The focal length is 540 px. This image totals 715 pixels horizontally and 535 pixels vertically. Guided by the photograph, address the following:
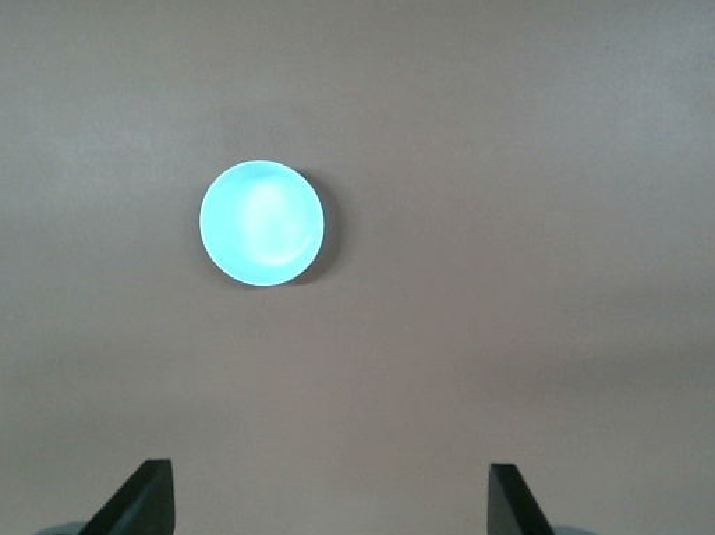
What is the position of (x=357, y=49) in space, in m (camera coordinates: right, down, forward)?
(0.000, -0.215, 0.535)

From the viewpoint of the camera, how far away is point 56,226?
1.909 feet

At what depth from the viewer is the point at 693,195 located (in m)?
0.530

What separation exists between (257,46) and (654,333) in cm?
50.2

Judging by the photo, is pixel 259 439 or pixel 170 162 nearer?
pixel 170 162

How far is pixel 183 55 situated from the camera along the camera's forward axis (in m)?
0.547

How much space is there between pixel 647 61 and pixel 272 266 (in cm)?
42.2

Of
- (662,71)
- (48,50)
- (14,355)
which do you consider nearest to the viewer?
(662,71)

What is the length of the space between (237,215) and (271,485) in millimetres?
306

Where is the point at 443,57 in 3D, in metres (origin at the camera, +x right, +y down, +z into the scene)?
(0.085, -0.206, 0.530)

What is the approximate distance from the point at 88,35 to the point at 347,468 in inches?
20.85

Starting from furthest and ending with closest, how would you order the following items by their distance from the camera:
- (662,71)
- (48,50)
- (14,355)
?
(14,355) → (48,50) → (662,71)

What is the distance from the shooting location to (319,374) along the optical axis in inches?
23.01

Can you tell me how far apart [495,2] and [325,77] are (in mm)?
179

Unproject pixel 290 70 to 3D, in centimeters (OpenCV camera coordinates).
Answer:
(-6.6, -19.6, 54.2)

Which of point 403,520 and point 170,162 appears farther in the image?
point 403,520

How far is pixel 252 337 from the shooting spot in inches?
23.01

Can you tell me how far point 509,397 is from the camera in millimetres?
573

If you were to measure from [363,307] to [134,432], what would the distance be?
0.299m

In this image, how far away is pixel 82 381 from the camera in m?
0.605

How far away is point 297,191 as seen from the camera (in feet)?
1.793

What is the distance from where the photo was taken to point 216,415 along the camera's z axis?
60.0cm
